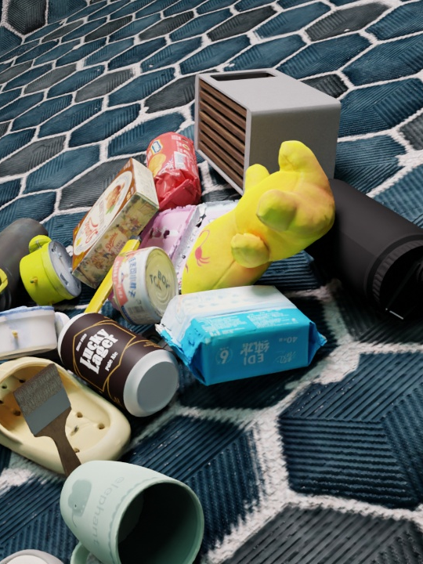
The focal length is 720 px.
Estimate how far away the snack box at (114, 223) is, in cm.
98.4
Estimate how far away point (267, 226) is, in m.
0.71
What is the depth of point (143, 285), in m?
0.78
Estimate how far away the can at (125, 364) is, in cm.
74.2
